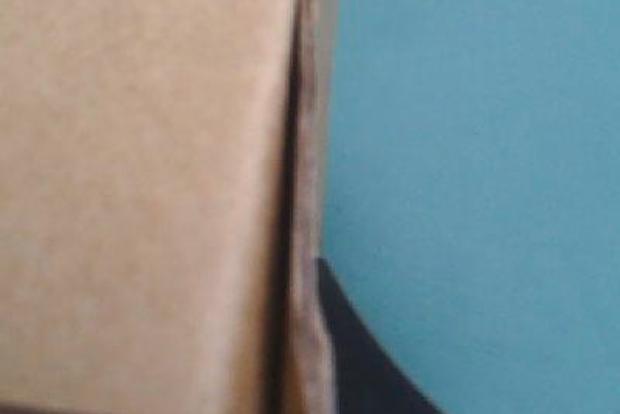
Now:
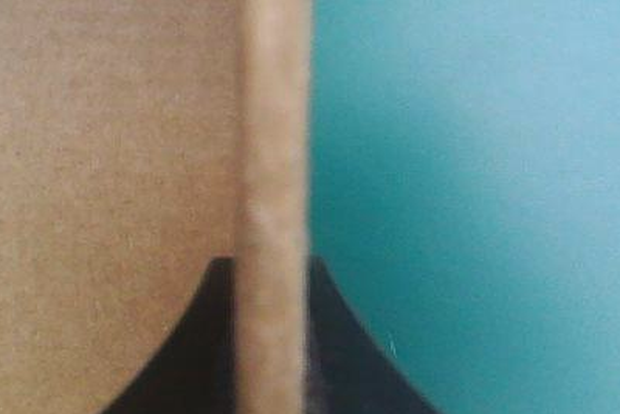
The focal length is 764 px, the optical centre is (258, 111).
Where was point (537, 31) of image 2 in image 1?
[438, 5]
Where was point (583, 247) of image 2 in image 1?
[469, 199]
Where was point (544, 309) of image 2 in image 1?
[432, 254]
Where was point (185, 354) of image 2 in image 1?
on the gripper
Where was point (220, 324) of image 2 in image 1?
on the gripper
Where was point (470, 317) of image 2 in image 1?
[363, 260]
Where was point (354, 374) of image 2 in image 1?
on the gripper
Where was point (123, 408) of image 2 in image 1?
on the gripper
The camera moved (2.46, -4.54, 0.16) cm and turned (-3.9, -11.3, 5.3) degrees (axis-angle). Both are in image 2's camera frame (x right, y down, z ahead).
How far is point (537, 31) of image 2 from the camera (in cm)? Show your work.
Match in image 1: (438, 5)
Lens distortion: small
With the camera's turn undone = (438, 5) rotated by (3.9, 11.3, -5.3) degrees = (596, -83)
Shift in y = -83 - 31 = -114 px
Pixels from centre = -83 - 111 = -194 px
Depth = (focal length · move down - pixels from centre · move ahead) / shift = (764 · (-4.54) - (-194) · 0.16) / (-114) = (-3468.56 - (-31.04)) / (-114) = -3437.52 / (-114) = 30.2 cm
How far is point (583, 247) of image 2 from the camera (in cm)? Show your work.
Match in image 1: (469, 199)
Lens distortion: small
With the camera's turn undone = (469, 199) rotated by (3.9, 11.3, -5.3) degrees = (647, 123)
Shift in y = 123 - 247 = -124 px
Pixels from centre = 123 - 111 = 12 px
Depth = (focal length · move down - pixels from centre · move ahead) / shift = (764 · (-4.54) - 12 · 0.16) / (-124) = (-3468.56 - 1.92) / (-124) = -3470.48 / (-124) = 28.0 cm
